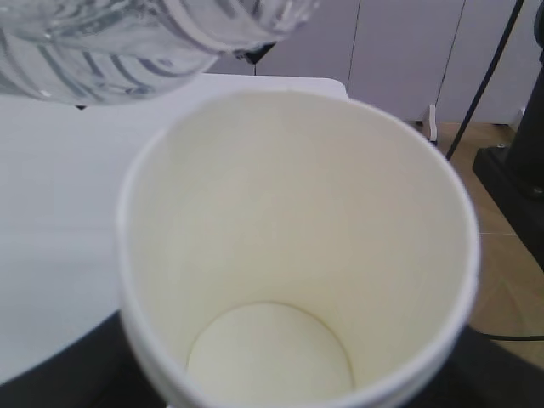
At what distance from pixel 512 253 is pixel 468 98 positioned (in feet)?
2.745

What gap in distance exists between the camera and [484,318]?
120.0 centimetres

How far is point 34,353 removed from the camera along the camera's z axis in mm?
250

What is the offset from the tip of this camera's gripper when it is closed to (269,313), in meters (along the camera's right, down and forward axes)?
(-0.003, 0.015, 0.038)

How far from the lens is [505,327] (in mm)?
1178

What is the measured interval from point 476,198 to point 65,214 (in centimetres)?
160.3

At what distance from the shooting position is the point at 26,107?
50.7 centimetres

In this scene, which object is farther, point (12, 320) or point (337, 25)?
point (337, 25)

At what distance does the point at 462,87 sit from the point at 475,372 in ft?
6.770

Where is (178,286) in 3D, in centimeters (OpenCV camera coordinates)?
(-2.4, 2.5, 10.9)

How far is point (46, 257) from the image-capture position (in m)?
0.313

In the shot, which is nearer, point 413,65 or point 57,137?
point 57,137

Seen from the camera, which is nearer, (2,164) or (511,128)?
(2,164)

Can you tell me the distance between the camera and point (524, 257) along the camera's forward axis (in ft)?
4.539

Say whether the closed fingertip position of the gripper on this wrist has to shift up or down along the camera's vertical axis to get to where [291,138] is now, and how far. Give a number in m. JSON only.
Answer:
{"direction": "up", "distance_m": 0.047}

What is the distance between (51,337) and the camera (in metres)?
0.258

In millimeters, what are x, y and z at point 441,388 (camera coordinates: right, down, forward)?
(29, 34, 72)

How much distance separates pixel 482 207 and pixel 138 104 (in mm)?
1439

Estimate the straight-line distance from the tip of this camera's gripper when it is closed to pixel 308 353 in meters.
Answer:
0.040

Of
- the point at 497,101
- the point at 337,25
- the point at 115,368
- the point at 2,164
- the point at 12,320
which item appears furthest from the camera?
the point at 497,101

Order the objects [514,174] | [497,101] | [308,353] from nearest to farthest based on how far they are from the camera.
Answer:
[308,353], [514,174], [497,101]

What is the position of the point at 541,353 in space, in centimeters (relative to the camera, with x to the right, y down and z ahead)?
(71.1, 43.1, 111.2)

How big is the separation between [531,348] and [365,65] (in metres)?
1.207

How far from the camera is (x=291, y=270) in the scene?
5.85 inches

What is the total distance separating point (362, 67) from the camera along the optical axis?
1.800 meters

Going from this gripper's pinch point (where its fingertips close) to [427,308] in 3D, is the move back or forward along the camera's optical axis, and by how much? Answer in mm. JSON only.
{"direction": "back", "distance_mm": 32}

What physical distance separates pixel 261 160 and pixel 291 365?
0.074m
